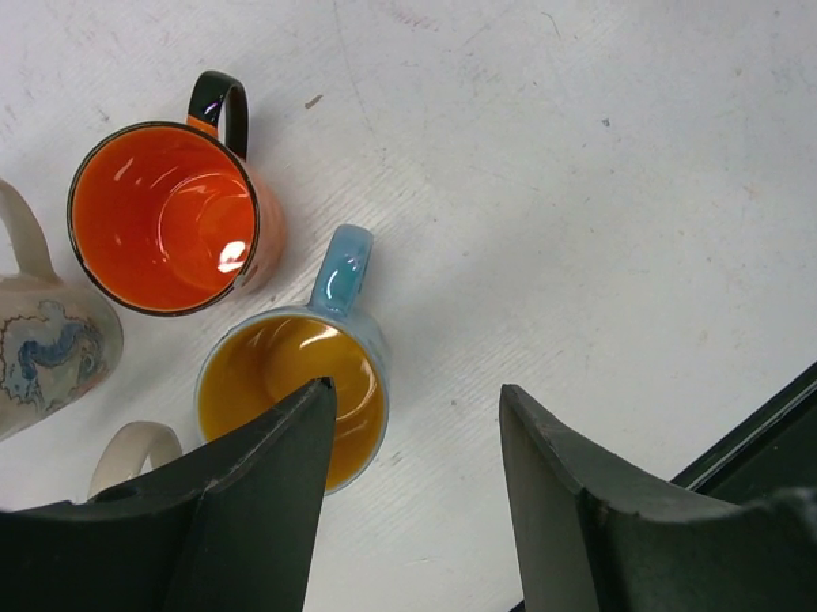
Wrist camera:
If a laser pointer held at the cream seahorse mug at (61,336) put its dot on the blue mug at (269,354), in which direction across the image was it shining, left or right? Right.
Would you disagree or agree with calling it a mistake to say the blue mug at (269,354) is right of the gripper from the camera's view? Agree.
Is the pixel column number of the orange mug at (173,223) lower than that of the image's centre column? Yes.
